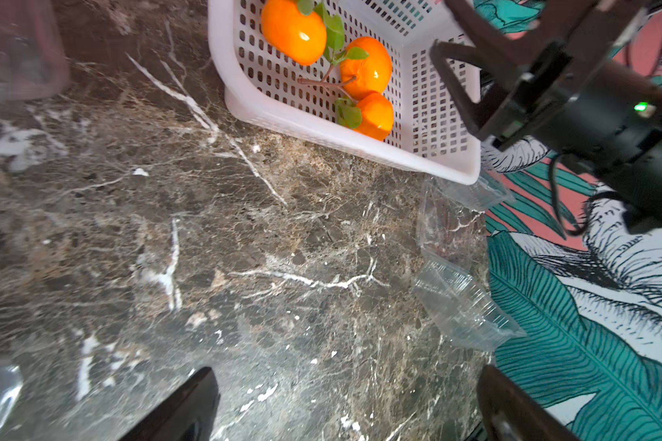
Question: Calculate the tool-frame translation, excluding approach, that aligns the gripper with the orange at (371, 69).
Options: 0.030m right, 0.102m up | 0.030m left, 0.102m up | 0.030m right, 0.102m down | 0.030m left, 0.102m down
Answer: 0.030m right, 0.102m up

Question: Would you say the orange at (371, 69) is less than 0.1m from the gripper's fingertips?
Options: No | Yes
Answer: No

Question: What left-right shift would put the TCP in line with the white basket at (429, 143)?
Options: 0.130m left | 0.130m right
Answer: 0.130m right

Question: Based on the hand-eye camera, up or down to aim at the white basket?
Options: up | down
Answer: up

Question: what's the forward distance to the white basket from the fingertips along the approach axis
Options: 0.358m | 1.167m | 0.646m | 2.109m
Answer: 0.358m

